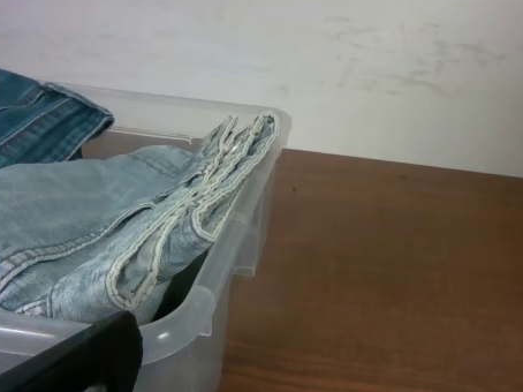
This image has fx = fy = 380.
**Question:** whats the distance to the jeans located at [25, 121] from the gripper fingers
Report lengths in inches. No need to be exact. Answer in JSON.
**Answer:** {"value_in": 13}

